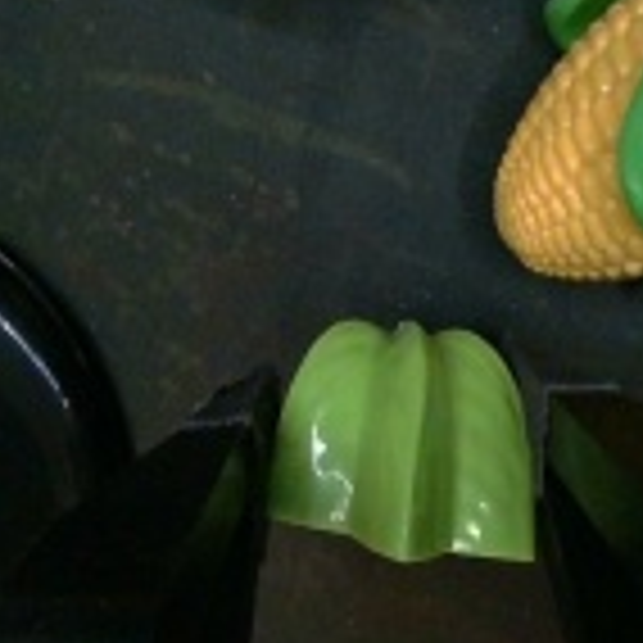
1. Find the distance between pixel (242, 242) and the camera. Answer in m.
Looks like 0.171 m.
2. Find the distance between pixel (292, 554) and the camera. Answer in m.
Looks like 0.186 m.
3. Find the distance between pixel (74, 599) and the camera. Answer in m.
Looks like 0.075 m.
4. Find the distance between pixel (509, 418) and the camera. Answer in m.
Looks like 0.128 m.
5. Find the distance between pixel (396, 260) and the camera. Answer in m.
Looks like 0.164 m.
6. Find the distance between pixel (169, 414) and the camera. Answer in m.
Looks like 0.182 m.
